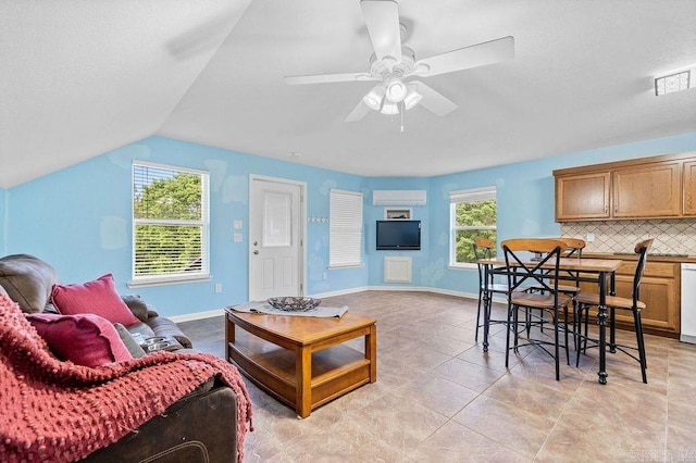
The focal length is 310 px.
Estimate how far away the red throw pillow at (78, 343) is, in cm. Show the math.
Edges: (25, 315), (132, 358)
Actual span ≈ 34.9 cm
Apparent span = √((132 − 25)² + (358 − 315)²) = 115 px
Depth = focal length × actual span / apparent span = 310 × 34.9 / 115 = 94.1 cm
